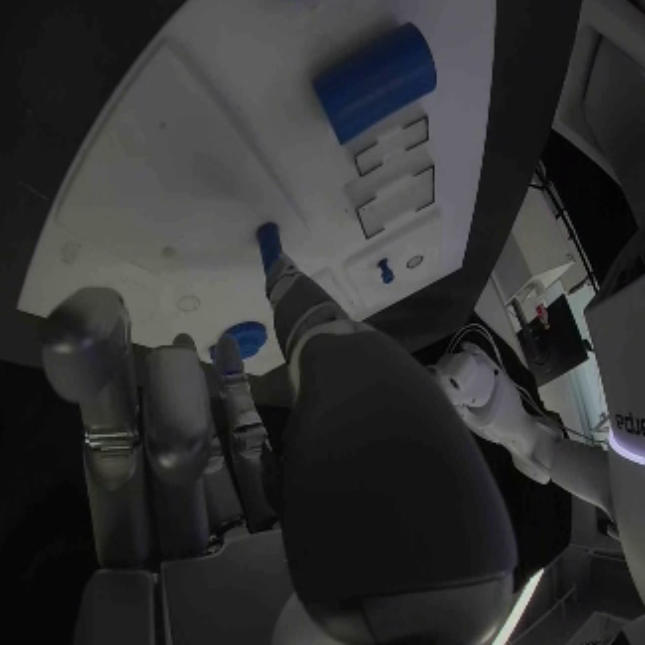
<question>Give the depth of the spot at [501, 280] relative to the camera. Measure in cm.</question>
<answer>149.8</answer>
<question>What is the distance between the camera and the spot at [328, 163]? Measure in cm.</question>
<answer>17.6</answer>
<question>From where the camera stands, is the spot at [143, 137] or the spot at [511, 280] closer?</question>
<answer>spot at [143, 137]</answer>
<question>how far the spot at [511, 280] from the spot at [143, 137]
Measure in cm.</question>
<answer>182.4</answer>
<question>Can you tell me which is farther away, the spot at [507, 262] or the spot at [421, 110]?</question>
<answer>spot at [507, 262]</answer>
<question>What's the z-distance of the spot at [147, 245] from the camera? Measure in cm.</question>
<answer>14.7</answer>
